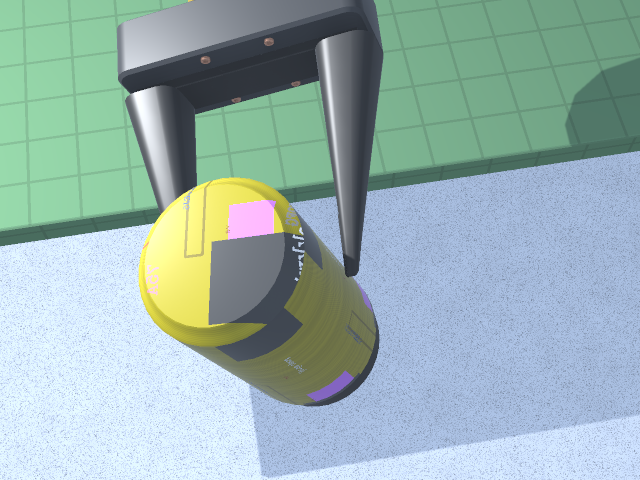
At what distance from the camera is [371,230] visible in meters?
1.65

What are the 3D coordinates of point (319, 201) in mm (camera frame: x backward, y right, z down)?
(-1680, -1, -68)

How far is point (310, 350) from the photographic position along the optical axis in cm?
40.7

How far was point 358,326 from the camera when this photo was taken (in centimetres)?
44.2

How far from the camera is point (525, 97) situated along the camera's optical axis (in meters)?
0.90

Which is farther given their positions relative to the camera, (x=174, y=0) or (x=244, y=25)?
(x=174, y=0)

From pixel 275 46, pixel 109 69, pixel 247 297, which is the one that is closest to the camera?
pixel 247 297

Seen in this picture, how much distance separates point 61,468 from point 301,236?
1205 mm

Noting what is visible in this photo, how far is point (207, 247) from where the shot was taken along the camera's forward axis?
381 mm

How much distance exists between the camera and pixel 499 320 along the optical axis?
5.155 ft

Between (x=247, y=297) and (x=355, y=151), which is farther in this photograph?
(x=355, y=151)

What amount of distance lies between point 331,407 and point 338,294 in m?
1.12

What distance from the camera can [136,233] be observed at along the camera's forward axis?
1.65m

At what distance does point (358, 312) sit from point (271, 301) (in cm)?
8.5

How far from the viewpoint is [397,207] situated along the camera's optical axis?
167.4 centimetres

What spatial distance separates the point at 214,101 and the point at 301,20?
7.1 cm

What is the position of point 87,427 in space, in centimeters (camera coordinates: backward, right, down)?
(-149.1, -36.3, 29.3)

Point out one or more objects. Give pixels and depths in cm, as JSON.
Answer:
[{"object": "jar", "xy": [258, 293], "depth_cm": 36.6}]
